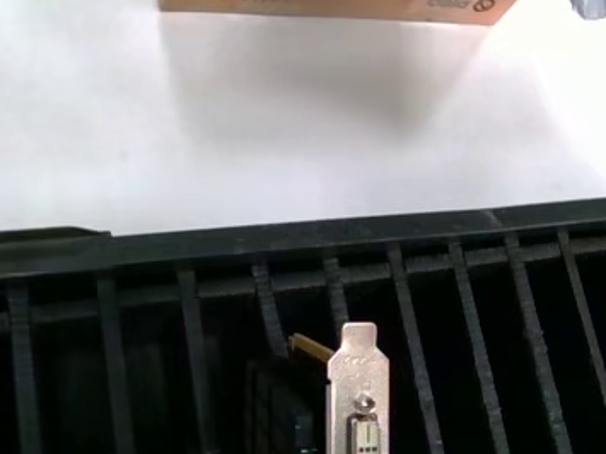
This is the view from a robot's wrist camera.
Checking: how far is the surface at (86, 104) from my camera right now? No need to be exact.

0.49 m

If you measured straight from the surface at (86, 104) to the surface at (362, 72) with a ruler, what would you get? No need to be exact.

0.22 m

Could you check which is nearer to the camera, the surface at (113, 313) or the surface at (128, 123)?

the surface at (113, 313)

Looking at this photo, what's the depth of the surface at (64, 379)? No need to be exact.

0.37 m

Give me the range from the camera to the surface at (372, 133). No need to be exact.

0.55 m

Tell me the distance between the camera and the surface at (362, 72). No need to be exact.

0.57 m

